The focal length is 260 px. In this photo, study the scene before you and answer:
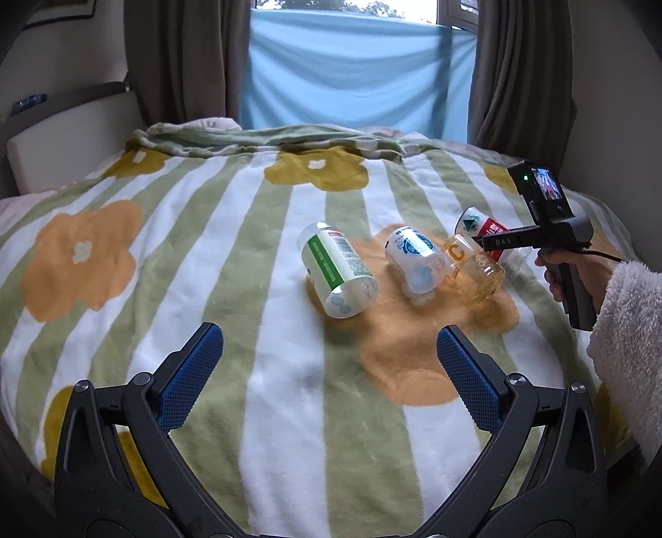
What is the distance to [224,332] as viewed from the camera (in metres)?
0.247

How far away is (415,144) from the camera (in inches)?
26.81

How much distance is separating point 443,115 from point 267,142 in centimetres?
89.5

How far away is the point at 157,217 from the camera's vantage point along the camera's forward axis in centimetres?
39.6

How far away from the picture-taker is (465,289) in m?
0.280

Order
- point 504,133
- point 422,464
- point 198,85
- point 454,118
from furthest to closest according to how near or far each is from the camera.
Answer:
point 454,118 → point 504,133 → point 198,85 → point 422,464

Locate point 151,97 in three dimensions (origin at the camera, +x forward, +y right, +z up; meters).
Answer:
(0.735, -0.777, 0.678)

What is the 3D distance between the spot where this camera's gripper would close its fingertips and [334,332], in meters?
0.135

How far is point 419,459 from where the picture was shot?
150 millimetres

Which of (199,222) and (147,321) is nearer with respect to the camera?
(147,321)

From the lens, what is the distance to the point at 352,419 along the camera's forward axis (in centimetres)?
18.5

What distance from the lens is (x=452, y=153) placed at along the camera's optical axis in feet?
2.276

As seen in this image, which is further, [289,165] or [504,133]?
[504,133]

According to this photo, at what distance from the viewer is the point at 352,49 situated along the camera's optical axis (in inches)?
33.73

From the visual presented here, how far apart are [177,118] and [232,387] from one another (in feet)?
3.669

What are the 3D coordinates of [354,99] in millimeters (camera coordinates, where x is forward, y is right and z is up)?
(1005, 103, 701)

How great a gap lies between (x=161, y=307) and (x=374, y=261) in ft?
0.959

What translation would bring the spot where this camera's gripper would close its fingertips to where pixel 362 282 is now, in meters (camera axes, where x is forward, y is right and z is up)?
(0.121, 0.031, 0.006)

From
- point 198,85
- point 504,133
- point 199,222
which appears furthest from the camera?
point 504,133

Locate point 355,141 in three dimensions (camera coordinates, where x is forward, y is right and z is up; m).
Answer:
(0.641, 0.063, 0.304)

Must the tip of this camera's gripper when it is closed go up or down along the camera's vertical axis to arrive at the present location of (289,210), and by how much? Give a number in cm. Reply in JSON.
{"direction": "up", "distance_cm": 11.2}

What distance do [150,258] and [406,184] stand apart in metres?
0.526

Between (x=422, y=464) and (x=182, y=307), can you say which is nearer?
(x=422, y=464)

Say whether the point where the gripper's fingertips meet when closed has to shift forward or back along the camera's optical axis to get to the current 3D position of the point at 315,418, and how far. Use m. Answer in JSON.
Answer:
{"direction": "forward", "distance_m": 0.052}

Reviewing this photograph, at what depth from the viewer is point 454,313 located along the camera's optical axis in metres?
0.274

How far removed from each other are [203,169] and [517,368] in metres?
0.720

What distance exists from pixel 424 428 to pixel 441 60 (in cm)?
133.7
